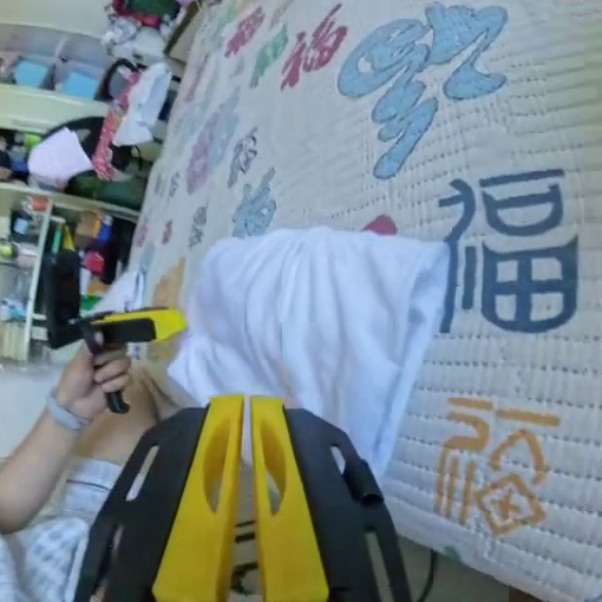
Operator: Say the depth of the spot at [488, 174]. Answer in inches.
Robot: 7.7 inches, roughly.
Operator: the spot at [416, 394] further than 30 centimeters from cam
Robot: no
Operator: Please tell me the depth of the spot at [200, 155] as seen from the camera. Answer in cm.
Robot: It's about 66.1 centimeters away.
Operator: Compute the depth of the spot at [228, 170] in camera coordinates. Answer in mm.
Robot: 514 millimeters or so.
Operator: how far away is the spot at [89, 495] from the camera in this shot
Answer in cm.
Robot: Approximately 42.6 centimeters.
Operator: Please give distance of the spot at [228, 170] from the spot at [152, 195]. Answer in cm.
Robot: Best guess: 57.6 centimeters.
